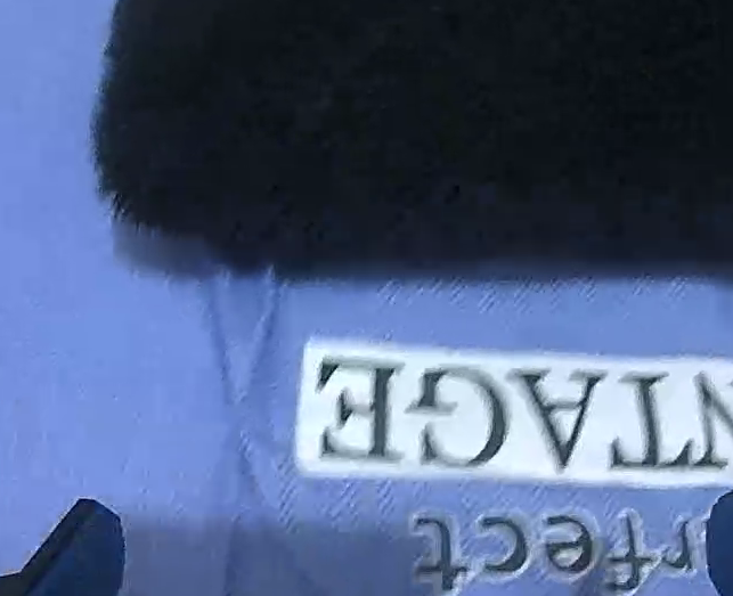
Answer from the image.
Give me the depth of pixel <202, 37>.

~0.160 meters

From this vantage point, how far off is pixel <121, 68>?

~0.167 meters

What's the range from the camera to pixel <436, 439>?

~0.171 meters

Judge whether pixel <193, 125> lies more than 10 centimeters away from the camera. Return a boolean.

True

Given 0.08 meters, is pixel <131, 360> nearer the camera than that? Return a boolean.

False

